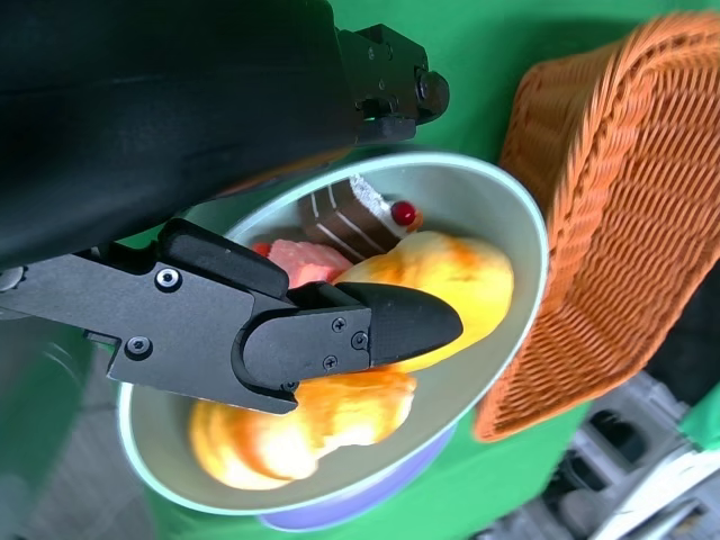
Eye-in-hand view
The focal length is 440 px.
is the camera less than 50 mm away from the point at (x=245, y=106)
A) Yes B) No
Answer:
B
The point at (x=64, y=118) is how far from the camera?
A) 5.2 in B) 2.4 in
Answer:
B
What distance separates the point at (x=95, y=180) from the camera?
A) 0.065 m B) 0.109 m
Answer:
A
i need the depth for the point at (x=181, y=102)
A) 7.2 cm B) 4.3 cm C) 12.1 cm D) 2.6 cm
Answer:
A
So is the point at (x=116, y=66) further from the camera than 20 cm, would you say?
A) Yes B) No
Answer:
B
